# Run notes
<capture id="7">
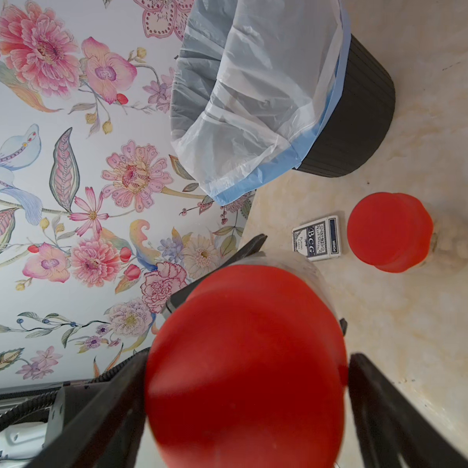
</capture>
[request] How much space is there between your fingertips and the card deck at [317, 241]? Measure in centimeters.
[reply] about 38.0 cm
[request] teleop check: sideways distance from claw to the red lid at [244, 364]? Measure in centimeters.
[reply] left: 0.2 cm
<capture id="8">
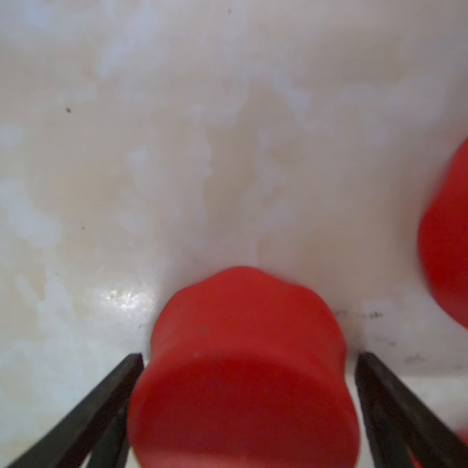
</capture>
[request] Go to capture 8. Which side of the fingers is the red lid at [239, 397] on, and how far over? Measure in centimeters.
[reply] left: 0.3 cm
